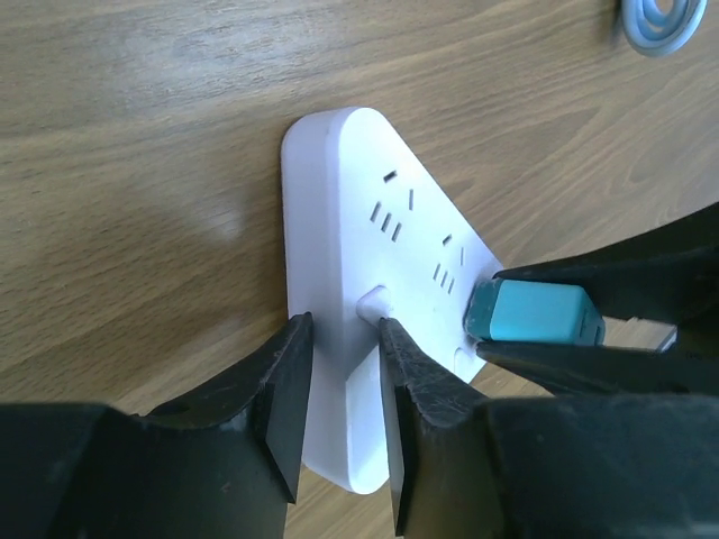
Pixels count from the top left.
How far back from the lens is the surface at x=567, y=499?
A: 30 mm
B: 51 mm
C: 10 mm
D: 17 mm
A
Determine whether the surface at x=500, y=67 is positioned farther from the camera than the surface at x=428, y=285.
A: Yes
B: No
A
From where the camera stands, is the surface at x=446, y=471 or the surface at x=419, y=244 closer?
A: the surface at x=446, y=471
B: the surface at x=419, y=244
A
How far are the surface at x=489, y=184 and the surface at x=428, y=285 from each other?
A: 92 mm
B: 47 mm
A
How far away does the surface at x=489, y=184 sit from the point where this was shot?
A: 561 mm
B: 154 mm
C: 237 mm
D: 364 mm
C
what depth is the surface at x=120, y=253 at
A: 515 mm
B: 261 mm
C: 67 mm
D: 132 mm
D
